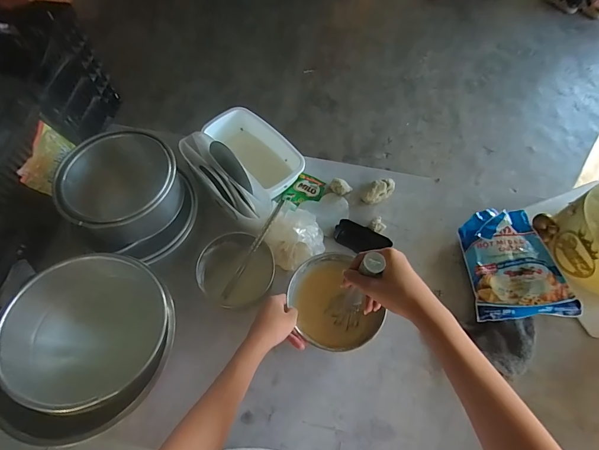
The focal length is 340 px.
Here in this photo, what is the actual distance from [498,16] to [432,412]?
7.406ft

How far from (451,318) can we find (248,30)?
2.251 metres

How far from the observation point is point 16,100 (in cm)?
56.9

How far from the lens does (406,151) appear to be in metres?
1.730

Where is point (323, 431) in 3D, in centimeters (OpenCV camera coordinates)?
(3.7, 32.3, 53.1)

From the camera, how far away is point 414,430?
0.537 meters

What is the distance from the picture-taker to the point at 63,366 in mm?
474

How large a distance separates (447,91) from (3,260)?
1994 mm

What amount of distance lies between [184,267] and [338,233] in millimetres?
306

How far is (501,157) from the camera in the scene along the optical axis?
1.593 metres

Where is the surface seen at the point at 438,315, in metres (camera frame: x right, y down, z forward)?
(0.147, 0.095, 0.358)

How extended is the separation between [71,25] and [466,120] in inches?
65.87

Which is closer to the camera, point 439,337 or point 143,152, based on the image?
point 439,337

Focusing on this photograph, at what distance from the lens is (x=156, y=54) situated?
2.120m

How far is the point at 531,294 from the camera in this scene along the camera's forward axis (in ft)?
1.923

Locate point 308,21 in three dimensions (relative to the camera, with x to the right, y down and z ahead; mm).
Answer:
(54, -1197, 2005)

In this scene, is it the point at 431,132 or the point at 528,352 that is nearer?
the point at 528,352

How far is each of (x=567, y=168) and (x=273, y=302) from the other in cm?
175.1

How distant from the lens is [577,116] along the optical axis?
1742 mm

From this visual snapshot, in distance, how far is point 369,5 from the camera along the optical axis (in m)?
2.170

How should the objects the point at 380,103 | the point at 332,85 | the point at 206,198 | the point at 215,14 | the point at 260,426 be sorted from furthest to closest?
1. the point at 215,14
2. the point at 380,103
3. the point at 332,85
4. the point at 206,198
5. the point at 260,426

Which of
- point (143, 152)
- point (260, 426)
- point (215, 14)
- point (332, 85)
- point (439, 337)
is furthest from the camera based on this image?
point (215, 14)

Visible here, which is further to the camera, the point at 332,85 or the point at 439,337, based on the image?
the point at 332,85
